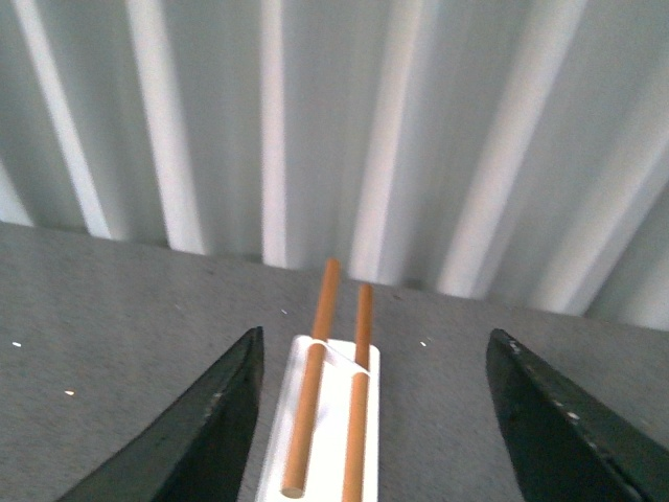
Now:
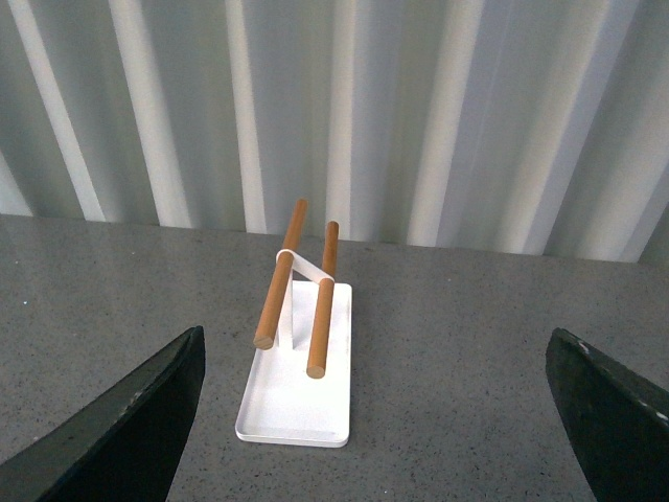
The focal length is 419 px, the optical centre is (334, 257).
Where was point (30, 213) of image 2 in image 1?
[30, 223]
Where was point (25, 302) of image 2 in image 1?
[17, 344]
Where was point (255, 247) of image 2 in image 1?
[273, 285]
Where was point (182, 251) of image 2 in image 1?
[192, 285]
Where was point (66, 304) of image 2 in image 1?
[62, 350]
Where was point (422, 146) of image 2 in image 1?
[469, 194]
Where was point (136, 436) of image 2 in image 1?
on the gripper
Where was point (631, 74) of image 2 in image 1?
out of view
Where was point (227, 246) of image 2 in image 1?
[242, 281]
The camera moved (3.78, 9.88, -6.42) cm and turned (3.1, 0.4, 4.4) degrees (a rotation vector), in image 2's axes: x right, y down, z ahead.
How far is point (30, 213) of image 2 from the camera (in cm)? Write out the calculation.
Match in image 1: (30, 223)
Lens distortion: small
With the camera's turn undone = (30, 223) rotated by (-3.1, -0.4, -4.4) degrees = (25, 269)
Shift in y = 269 − 213 = 56 px
Pixels from centre = 269 − 257 = 12 px
Depth = (focal length × move down − pixels from centre × move ahead) ÷ shift = (419 × 9.88 − 12 × (-6.42)) ÷ 56 = (4139.72 − (-77.04)) ÷ 56 = 4216.76 ÷ 56 = 75.3 cm
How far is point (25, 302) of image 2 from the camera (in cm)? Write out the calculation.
Match in image 1: (17, 344)
Lens distortion: small
With the camera's turn undone = (17, 344) rotated by (-3.1, -0.4, -4.4) degrees = (16, 393)
Shift in y = 393 − 302 = 91 px
Pixels from centre = 393 − 257 = 136 px
Depth = (focal length × move down − pixels from centre × move ahead) ÷ shift = (419 × 9.88 − 136 × (-6.42)) ÷ 91 = (4139.72 − (-873.12)) ÷ 91 = 5012.84 ÷ 91 = 55.1 cm
